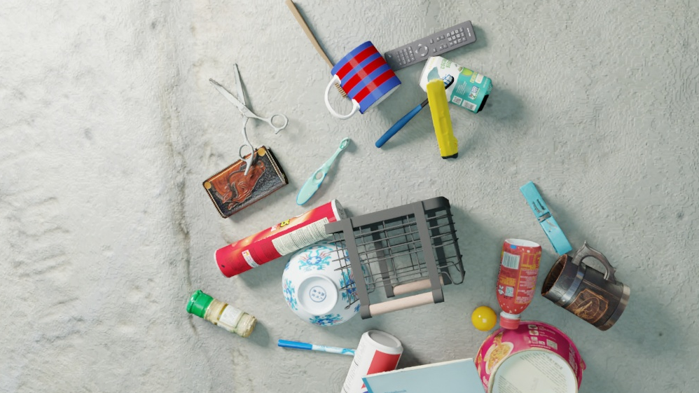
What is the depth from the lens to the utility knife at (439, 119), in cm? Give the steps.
Edges: (432, 79), (451, 158)
Physical size across the view ≈ 11.8 cm
Size in pixels = √((451 − 432)² + (158 − 79)²) = 81 px
Focal length ≈ 640 px
Distance = focal length × physical size / size in pixels = 640 × 11.8 / 81 = 93.2 cm
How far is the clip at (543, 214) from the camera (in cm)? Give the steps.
Edges: (525, 183), (566, 253)
Physical size across the view ≈ 12.4 cm
Size in pixels = √((566 − 525)² + (253 − 183)²) = 81 px
Distance = focal length × physical size / size in pixels = 640 × 12.4 / 81 = 98.0 cm
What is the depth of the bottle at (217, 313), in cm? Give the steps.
Edges: (189, 299), (253, 330)
Physical size across the view ≈ 11.8 cm
Size in pixels = √((253 − 189)² + (330 − 299)²) = 71 px
Distance = focal length × physical size / size in pixels = 640 × 11.8 / 71 = 106.4 cm
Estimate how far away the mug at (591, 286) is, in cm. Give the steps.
Edges: (554, 262), (625, 308)
Physical size across the view ≈ 12.7 cm
Size in pixels = √((625 − 554)² + (308 − 262)²) = 85 px
Distance = focal length × physical size / size in pixels = 640 × 12.7 / 85 = 95.6 cm
